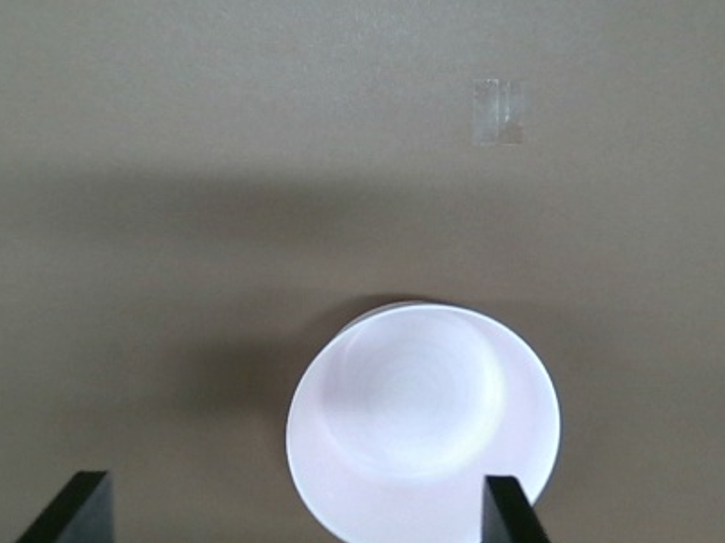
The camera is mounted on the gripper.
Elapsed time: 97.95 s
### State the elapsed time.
97.95 s

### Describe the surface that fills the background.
It is a plain, flat, brownish surface with soft shadows across it.

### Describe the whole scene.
A round, white, open container, like a cup or bowl, is seen from above on a plain brownish surface. Two dark gripper fingertips show at the bottom edge, one of them overlapping the container's rim. There are soft shadows on the surface and a small clear patch that looks like tape near the upper right.

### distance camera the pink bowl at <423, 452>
Maybe 0.353 meters.

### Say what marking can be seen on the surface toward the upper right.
A small, shiny, clear tape-like patch

